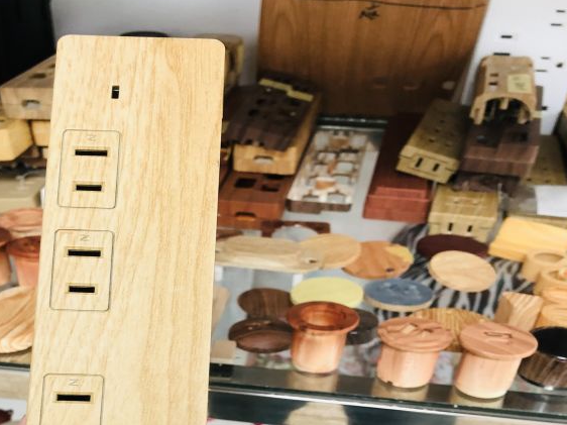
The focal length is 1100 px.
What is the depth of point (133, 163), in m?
0.650
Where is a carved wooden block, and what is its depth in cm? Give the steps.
Pixel: (394, 182)
Opposite edges: (395, 116), (399, 221)
Size in pixels = √((399 - 395)² + (221 - 116)²) = 105 px
True size ≈ 8.9 cm
Depth = focal length × true size / size in pixels = 1100 × 8.9 / 105 = 93.2 cm
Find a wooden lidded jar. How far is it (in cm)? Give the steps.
Pixel: (491, 358)
Opposite edges: (463, 392), (515, 328)
Size in pixels = √((515 - 463)² + (392 - 328)²) = 82 px
True size ≈ 5.8 cm
Depth = focal length × true size / size in pixels = 1100 × 5.8 / 82 = 77.8 cm
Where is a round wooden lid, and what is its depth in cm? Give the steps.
Pixel: (497, 341)
Opposite edges: (459, 335), (537, 346)
Size in pixels = √((537 - 459)² + (346 - 335)²) = 79 px
True size ≈ 5.6 cm
Depth = focal length × true size / size in pixels = 1100 × 5.6 / 79 = 78.0 cm
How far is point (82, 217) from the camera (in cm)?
65.1
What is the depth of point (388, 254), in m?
0.901
